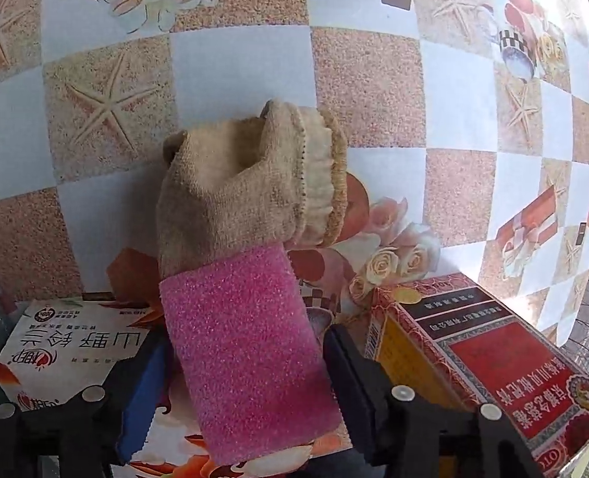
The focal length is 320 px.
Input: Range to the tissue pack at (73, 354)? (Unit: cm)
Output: About 10.5 cm
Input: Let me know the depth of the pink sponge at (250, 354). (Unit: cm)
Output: About 9.7 cm
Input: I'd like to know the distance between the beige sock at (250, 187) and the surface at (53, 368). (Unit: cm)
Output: About 10.8 cm
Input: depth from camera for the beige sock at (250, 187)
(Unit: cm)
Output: About 9.9 cm
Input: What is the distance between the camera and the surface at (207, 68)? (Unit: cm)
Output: About 12.7 cm
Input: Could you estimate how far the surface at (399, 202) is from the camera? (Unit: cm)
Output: About 17.6 cm
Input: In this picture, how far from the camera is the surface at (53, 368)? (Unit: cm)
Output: About 9.5 cm
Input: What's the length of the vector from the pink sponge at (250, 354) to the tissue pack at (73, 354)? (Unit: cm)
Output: About 8.0 cm
